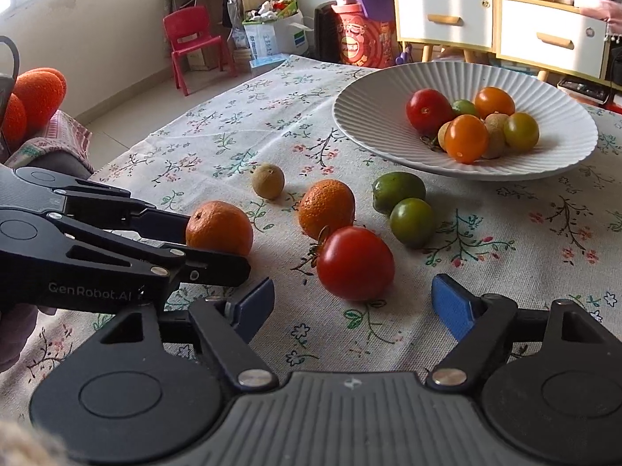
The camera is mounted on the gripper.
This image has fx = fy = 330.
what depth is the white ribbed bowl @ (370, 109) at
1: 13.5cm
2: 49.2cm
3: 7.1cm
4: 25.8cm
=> 4: 25.8cm
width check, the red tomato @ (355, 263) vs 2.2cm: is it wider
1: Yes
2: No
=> 1: Yes
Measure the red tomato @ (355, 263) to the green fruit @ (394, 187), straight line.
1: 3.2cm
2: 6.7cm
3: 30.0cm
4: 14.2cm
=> 2: 6.7cm
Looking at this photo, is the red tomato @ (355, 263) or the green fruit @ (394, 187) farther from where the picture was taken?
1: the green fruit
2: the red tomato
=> 1: the green fruit
